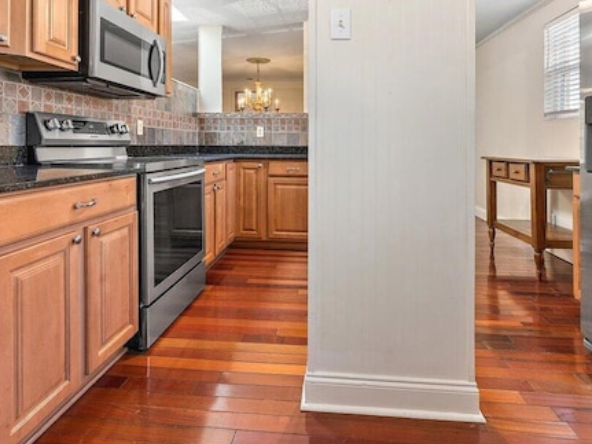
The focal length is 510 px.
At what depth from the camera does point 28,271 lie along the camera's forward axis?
1.49 m

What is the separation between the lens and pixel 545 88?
502 centimetres

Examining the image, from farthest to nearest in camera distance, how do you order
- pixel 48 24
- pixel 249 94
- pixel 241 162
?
pixel 249 94 > pixel 241 162 > pixel 48 24

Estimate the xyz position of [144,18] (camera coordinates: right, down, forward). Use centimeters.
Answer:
(-95, -128, 317)

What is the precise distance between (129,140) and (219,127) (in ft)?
6.68

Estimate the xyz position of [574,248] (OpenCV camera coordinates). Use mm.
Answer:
(1681, 155, 3117)

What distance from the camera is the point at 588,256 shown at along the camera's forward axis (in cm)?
234

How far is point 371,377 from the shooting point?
1.87 m

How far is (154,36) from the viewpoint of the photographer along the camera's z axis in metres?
3.20

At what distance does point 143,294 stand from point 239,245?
2584mm

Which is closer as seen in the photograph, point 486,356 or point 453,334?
point 453,334

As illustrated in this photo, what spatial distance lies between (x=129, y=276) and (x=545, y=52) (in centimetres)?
463

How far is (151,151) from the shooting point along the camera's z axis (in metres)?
4.04

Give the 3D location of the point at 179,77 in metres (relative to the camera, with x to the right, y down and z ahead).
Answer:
(-2.33, -2.88, 10.13)

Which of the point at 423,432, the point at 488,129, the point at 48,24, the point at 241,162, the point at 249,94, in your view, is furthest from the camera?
the point at 249,94

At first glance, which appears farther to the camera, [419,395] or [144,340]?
[144,340]

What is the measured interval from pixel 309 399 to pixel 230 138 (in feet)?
12.6

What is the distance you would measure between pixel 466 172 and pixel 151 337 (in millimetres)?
1605

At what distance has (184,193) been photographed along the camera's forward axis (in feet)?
9.67

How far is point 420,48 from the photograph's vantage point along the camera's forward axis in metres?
1.75

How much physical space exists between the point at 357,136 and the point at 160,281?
1.30m

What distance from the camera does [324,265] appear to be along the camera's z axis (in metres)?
1.87
